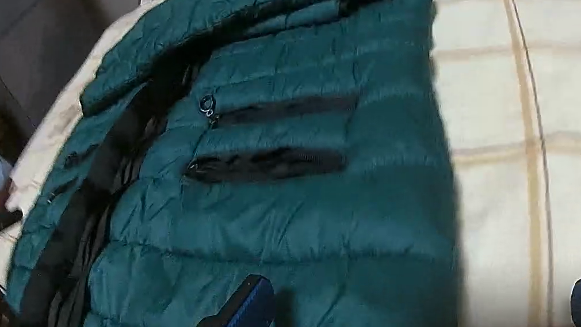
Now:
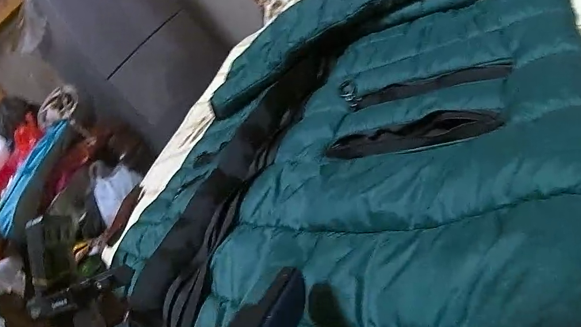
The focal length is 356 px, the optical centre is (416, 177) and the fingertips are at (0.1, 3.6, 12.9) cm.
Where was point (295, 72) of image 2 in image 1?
[161, 78]
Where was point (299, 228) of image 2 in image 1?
[165, 251]
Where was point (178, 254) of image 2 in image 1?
[56, 267]
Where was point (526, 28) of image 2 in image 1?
[377, 62]
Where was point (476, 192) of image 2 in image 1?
[318, 237]
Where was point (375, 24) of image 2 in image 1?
[240, 33]
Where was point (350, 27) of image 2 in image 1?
[217, 34]
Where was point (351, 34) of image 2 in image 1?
[218, 40]
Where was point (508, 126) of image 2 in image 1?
[347, 172]
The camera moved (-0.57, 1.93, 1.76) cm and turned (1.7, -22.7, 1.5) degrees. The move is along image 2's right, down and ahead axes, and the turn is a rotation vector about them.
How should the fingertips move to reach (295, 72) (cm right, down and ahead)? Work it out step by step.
Match in image 1: (161, 78)
Lens distortion: too large to triangulate
Depth by eye ≈ 30.6 cm
Right of the camera ≈ -11.3 cm
Down from the camera ≈ -9.8 cm
From the fingertips = (right, down, depth) − fingertips = (-11.3, -9.8, 30.6) − (0.1, 3.6, 12.9) = (-11.4, -13.4, 17.7) cm
Is that point where the fingertips would close? no
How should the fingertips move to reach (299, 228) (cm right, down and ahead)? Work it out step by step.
Match in image 1: (165, 251)
Lens distortion: too large to triangulate
Depth by eye ≈ 17.0 cm
Right of the camera ≈ -5.8 cm
Down from the camera ≈ 2.5 cm
From the fingertips = (right, down, depth) − fingertips = (-5.8, 2.5, 17.0) − (0.1, 3.6, 12.9) = (-5.9, -1.1, 4.1) cm
Is that point where the fingertips would close? no
